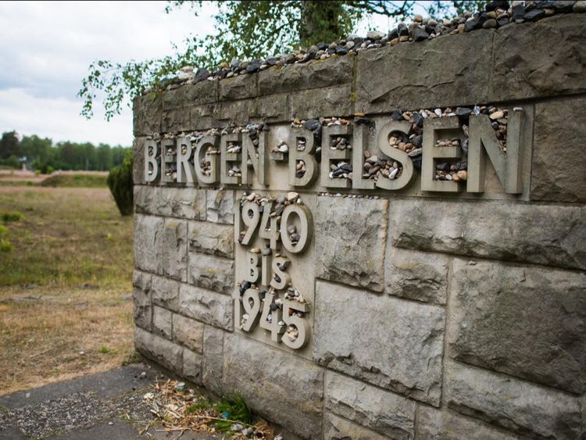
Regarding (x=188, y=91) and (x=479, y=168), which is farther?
(x=188, y=91)

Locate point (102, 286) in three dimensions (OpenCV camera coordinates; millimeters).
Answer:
(-3020, 1054, 8336)

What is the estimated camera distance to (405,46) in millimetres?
2568

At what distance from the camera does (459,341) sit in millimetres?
2367

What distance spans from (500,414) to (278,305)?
4.91ft

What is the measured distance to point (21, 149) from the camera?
74.9 meters

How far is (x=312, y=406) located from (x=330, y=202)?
47.6 inches

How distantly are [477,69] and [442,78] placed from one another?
0.17m

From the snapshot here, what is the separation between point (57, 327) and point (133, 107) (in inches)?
110

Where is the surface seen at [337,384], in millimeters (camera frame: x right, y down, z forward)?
(253, 926, 2963)

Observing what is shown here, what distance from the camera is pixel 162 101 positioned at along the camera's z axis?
4.40 m

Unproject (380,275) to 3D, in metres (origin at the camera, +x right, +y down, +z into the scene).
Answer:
(0.45, 0.28, 2.69)

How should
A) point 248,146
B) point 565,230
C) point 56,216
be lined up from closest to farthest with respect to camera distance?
1. point 565,230
2. point 248,146
3. point 56,216

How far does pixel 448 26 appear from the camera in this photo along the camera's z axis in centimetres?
246

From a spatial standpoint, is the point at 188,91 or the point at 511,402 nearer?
the point at 511,402

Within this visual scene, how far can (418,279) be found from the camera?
99.0 inches

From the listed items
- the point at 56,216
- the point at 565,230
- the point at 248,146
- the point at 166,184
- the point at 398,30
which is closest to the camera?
the point at 565,230

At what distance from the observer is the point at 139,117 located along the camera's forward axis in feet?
15.6

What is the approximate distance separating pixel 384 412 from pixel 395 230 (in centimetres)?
94

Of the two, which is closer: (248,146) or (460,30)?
(460,30)

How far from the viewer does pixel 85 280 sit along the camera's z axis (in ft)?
28.3

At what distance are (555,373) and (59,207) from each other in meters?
22.3

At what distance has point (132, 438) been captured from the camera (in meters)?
3.45
